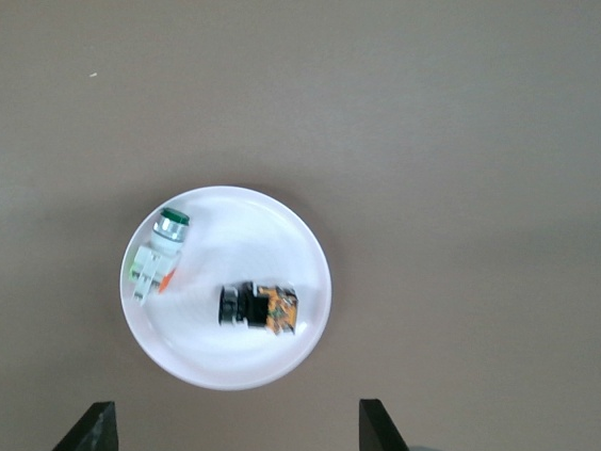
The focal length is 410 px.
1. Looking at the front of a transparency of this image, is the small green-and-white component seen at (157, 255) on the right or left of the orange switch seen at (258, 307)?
left
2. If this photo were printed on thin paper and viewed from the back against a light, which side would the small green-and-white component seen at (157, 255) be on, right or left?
right
